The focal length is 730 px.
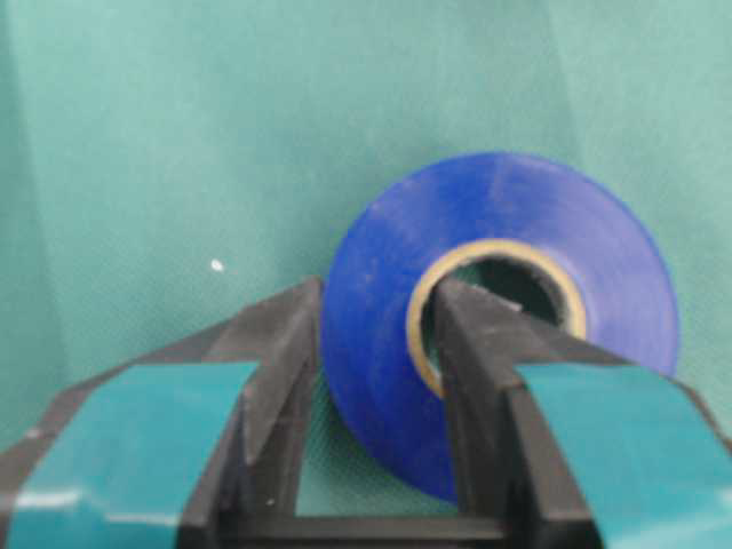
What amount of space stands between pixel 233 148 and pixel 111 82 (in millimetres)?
35

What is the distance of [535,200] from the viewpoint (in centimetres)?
13.9

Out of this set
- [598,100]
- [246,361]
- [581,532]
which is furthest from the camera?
[598,100]

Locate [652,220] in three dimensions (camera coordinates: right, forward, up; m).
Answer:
(0.069, 0.168, 0.011)

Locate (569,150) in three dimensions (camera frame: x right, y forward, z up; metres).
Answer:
(0.050, 0.171, 0.028)

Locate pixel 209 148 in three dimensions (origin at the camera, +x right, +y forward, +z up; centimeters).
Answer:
(-3.5, 17.7, 2.9)

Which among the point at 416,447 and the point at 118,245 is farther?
the point at 118,245

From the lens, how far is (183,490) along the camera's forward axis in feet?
0.241

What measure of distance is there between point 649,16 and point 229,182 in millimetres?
108

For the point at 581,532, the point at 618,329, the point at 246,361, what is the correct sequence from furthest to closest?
the point at 618,329
the point at 246,361
the point at 581,532

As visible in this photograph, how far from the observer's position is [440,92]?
0.571 ft

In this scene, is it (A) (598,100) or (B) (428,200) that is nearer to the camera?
(B) (428,200)

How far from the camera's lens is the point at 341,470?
169 mm

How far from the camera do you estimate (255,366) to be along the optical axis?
0.099 m

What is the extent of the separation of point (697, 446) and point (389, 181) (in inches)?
4.31

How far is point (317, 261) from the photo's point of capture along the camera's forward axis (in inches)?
6.81

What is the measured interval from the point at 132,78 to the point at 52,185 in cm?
3.3

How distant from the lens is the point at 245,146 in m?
0.176

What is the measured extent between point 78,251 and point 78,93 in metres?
0.039

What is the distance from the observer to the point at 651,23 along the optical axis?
0.172 metres

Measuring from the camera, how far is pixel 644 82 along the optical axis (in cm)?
17.1

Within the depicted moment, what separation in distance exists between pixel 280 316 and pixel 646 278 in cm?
6.9
